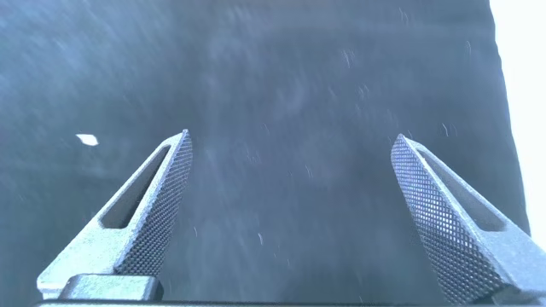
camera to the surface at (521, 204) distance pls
27.8 cm

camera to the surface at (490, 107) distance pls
31.4 cm

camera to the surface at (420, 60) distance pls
34.0 cm

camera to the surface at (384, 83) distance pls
33.3 cm

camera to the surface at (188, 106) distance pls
34.0 cm

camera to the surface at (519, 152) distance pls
29.6 cm

